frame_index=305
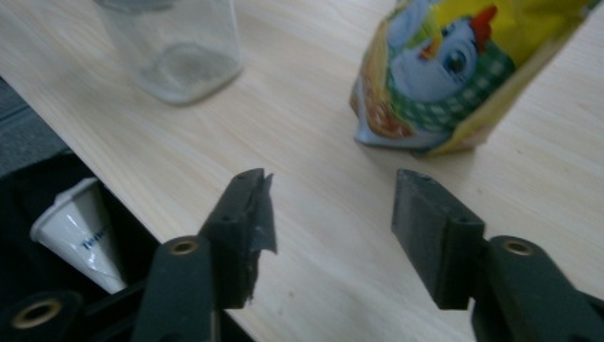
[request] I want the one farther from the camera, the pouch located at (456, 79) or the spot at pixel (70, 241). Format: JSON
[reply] {"estimate": "spot at pixel (70, 241)"}
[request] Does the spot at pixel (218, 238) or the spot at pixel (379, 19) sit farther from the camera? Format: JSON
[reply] {"estimate": "spot at pixel (379, 19)"}
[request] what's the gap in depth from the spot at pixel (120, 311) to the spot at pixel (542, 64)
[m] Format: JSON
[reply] {"estimate_m": 0.043}
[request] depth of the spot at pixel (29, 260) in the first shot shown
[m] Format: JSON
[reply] {"estimate_m": 0.221}
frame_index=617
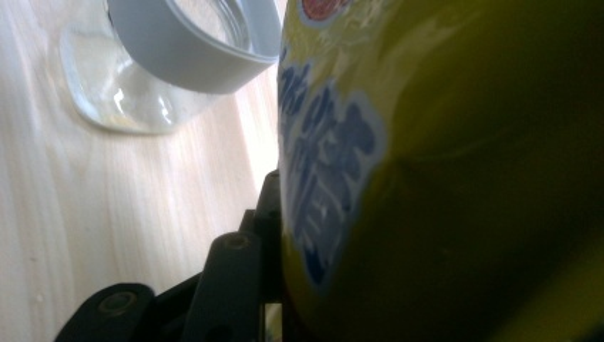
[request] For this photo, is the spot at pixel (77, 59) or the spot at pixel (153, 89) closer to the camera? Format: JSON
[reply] {"estimate": "spot at pixel (77, 59)"}
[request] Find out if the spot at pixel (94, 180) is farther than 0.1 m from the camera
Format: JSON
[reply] {"estimate": true}
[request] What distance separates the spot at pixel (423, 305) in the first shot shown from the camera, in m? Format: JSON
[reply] {"estimate_m": 0.136}
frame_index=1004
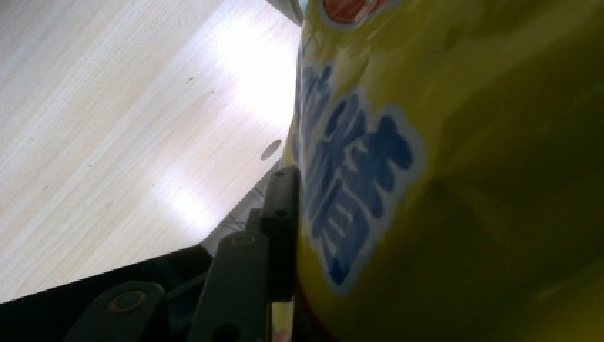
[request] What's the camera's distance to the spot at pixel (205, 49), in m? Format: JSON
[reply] {"estimate_m": 0.238}
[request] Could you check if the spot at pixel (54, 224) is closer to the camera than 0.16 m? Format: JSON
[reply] {"estimate": false}
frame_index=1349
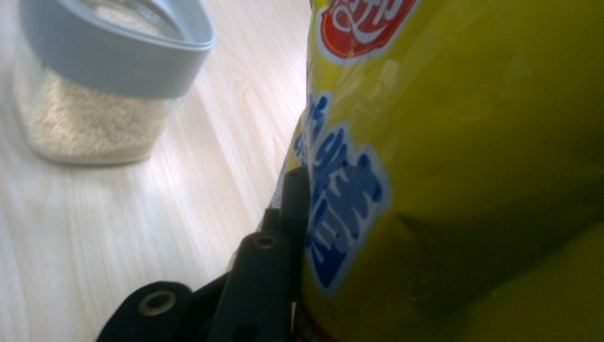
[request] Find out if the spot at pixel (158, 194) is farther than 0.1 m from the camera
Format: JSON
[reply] {"estimate": true}
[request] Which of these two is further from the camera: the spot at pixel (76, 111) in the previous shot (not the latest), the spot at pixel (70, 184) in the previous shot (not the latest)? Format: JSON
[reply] {"estimate": "spot at pixel (70, 184) in the previous shot (not the latest)"}
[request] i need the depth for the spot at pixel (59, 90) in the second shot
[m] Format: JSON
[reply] {"estimate_m": 0.165}
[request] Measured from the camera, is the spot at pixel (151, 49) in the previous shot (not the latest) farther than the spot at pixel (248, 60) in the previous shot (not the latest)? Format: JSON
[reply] {"estimate": false}
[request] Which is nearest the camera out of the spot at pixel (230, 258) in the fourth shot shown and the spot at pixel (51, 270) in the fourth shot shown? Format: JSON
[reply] {"estimate": "spot at pixel (51, 270) in the fourth shot shown"}
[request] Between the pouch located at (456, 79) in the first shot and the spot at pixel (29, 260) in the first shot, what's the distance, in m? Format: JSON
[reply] {"estimate_m": 0.292}
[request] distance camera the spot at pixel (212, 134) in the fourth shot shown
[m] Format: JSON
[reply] {"estimate_m": 0.260}
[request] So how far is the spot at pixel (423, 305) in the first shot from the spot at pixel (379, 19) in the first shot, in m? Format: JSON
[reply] {"estimate_m": 0.250}
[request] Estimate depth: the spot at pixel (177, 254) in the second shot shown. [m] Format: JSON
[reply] {"estimate_m": 0.192}
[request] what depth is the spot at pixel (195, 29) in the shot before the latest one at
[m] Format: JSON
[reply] {"estimate_m": 0.215}
